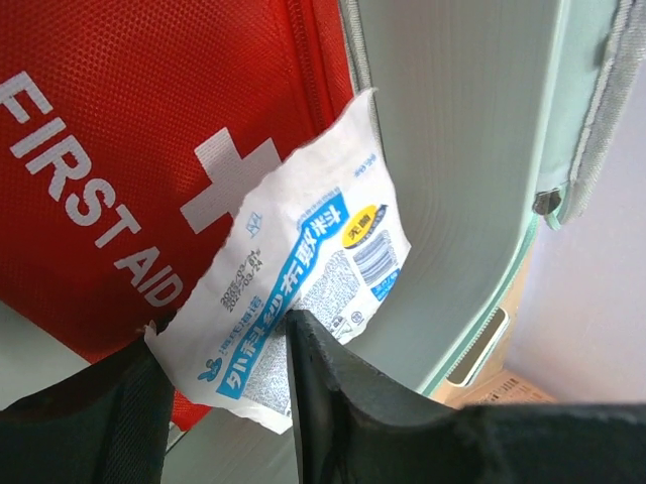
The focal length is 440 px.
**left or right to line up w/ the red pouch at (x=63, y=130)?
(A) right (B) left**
B

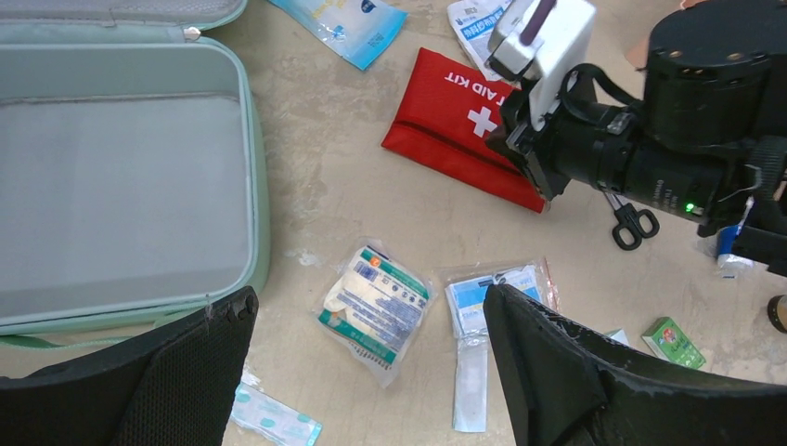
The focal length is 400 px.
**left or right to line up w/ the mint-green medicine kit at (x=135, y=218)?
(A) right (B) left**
B

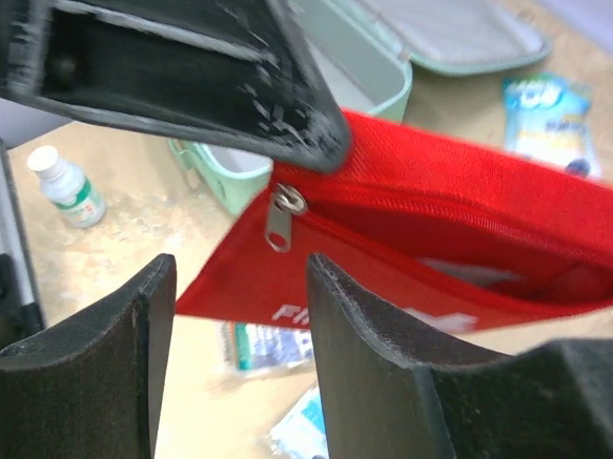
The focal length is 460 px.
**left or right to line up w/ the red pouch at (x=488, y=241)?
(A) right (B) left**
A

